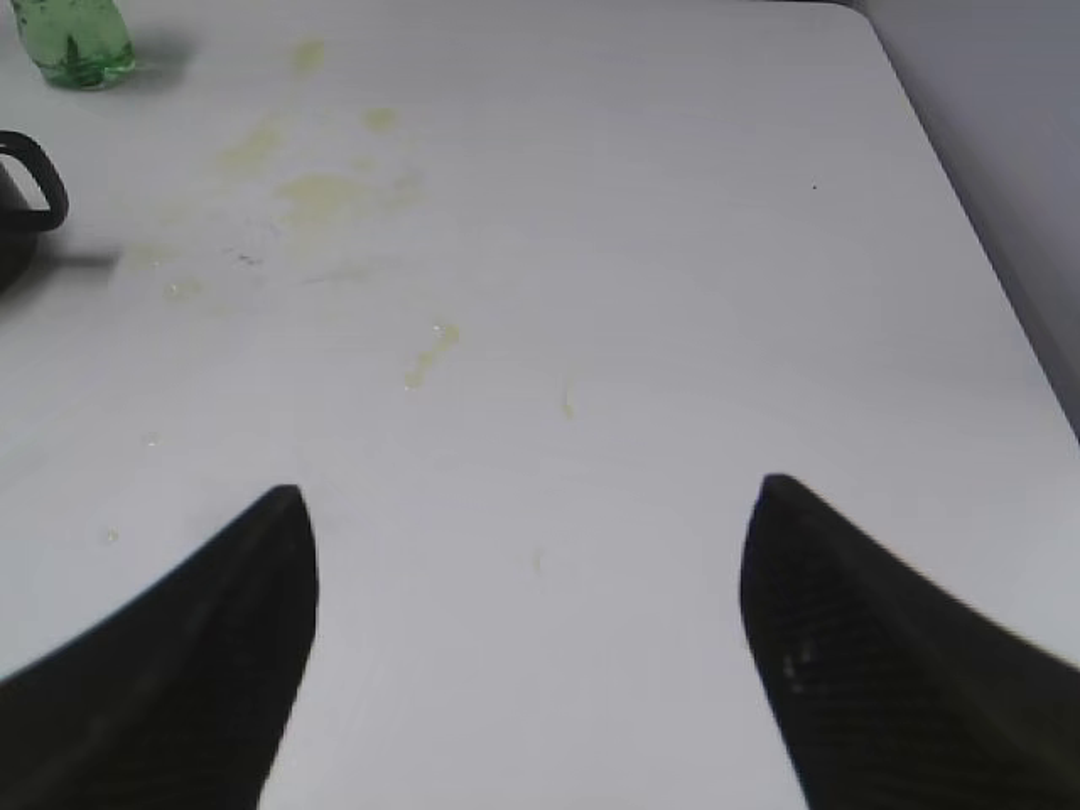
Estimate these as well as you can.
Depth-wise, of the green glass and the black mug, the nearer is the black mug.
